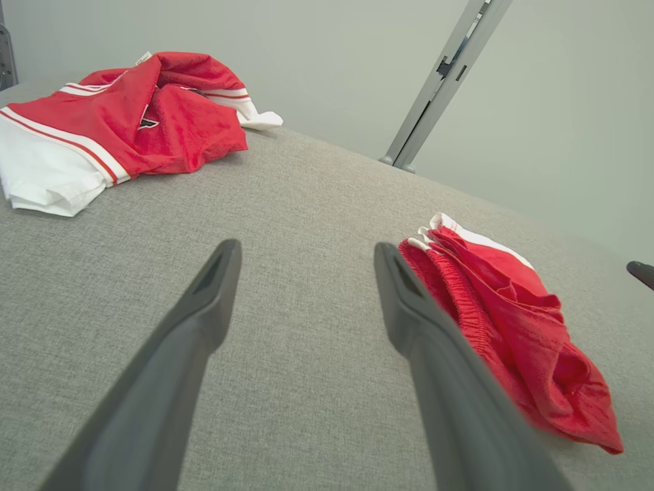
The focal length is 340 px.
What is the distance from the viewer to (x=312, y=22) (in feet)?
2.241

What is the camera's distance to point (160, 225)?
0.257 meters

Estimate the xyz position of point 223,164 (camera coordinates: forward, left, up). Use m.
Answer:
(0.344, 0.110, 0.087)

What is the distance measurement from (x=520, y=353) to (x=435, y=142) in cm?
73.1

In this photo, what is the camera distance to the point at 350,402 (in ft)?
0.743

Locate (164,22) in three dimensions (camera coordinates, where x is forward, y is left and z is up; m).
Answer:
(0.672, 0.354, 0.490)

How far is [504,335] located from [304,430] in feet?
0.494

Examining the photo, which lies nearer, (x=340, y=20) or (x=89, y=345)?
(x=89, y=345)

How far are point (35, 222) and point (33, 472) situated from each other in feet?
0.529

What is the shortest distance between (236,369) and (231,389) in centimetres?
1.2

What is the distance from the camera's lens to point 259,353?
222 mm

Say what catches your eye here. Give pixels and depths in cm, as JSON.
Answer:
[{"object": "folded garment", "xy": [509, 314], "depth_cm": 23.8}]

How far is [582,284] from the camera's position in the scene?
18.14 inches

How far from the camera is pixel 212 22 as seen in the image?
2.221 feet

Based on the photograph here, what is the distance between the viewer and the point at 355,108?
2.643 ft

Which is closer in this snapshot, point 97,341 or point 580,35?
point 97,341

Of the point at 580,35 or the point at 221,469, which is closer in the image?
the point at 221,469

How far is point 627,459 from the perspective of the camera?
0.288m
